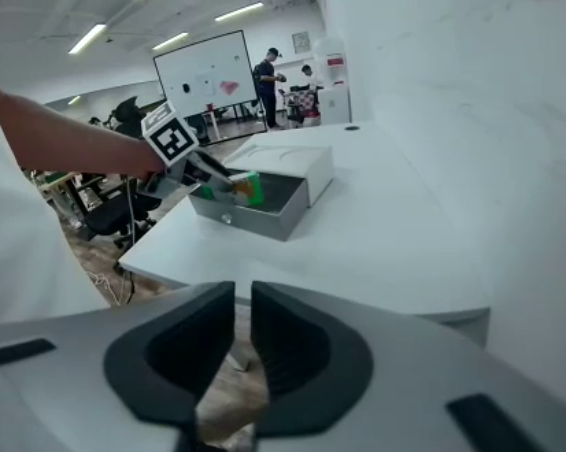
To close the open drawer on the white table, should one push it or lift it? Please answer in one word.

Push

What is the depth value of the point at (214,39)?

approximately 1.69 metres

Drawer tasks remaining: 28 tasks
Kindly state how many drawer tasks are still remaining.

28 tasks

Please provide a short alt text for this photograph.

A gloved hand holds a green packet at an open grey drawer on a white table.

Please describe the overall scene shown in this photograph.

The photograph shows an indoor workspace with a white table in the foreground, where a person's arm bearing a black-and-white marker reaches toward a small drawer unit. Black gripper fingers are visible at the lower edge of the view. In the background there are a whiteboard, office chairs and other people.

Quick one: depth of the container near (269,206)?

approximately 0.43 metres

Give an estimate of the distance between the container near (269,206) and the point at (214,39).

approximately 2.54 metres

